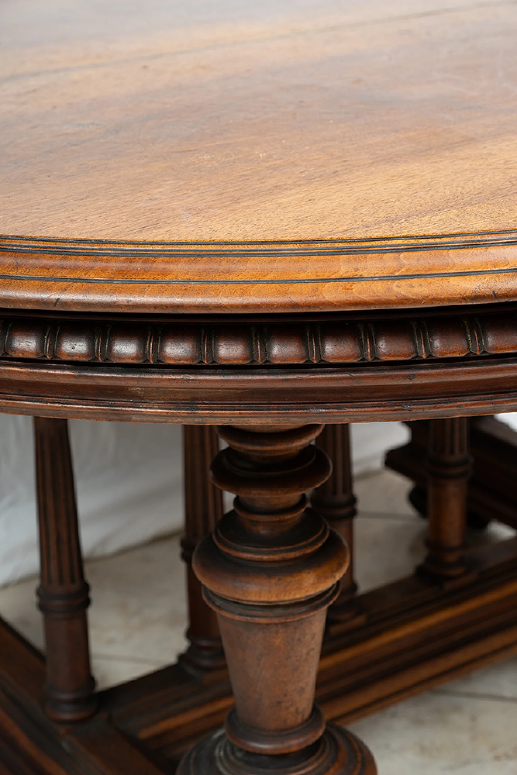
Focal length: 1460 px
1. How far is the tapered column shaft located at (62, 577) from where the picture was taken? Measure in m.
1.89
